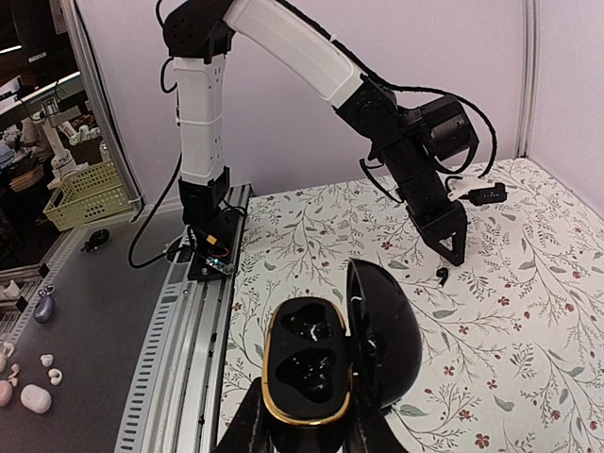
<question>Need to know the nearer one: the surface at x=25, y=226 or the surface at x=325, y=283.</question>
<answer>The surface at x=325, y=283</answer>
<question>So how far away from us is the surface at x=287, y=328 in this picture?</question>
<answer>9.3 cm</answer>
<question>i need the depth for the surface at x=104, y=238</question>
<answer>65.8 cm</answer>
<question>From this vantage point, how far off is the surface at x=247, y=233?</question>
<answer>60.0 cm</answer>
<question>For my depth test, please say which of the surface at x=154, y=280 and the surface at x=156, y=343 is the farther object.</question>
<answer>The surface at x=154, y=280</answer>
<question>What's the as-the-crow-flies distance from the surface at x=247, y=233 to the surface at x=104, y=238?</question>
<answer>36.9 cm</answer>
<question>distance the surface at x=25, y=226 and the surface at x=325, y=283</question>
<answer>382.1 cm</answer>
